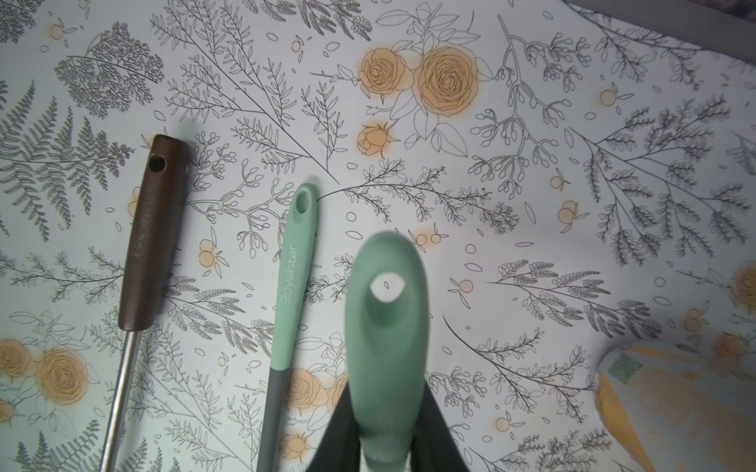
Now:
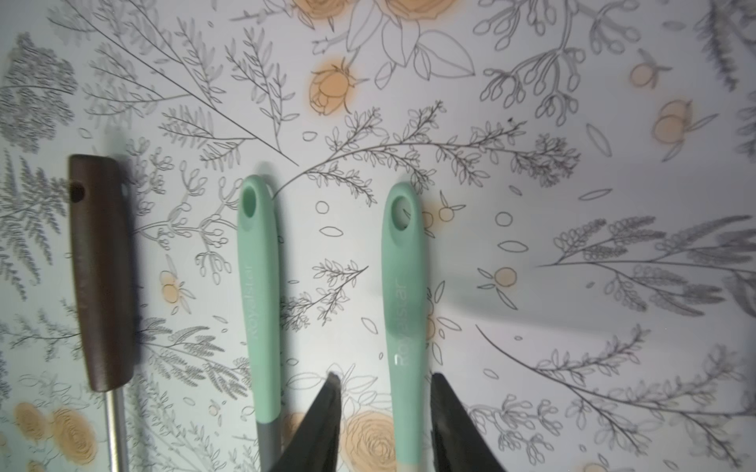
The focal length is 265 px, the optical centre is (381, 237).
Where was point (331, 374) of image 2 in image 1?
[332, 340]
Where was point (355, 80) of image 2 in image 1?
[391, 138]
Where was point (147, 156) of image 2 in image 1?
[214, 148]
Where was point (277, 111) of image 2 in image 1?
[331, 143]
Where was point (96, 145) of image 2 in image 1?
[168, 127]
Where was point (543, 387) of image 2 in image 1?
[479, 363]
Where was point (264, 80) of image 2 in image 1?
[326, 120]
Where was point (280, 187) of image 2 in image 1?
[322, 195]
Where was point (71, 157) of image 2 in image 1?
[157, 136]
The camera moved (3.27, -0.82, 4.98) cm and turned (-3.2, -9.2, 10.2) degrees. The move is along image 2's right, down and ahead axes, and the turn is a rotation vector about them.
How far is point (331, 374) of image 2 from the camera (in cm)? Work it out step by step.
Same point in image 1: (332, 340)
Lens distortion: small, but non-square pixels can throw off triangulation
Depth by eye ~ 13.5 cm
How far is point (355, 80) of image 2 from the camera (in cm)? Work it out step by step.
Same point in image 1: (391, 138)
Lens distortion: small, but non-square pixels can throw off triangulation
Depth by eye ~ 11.3 cm
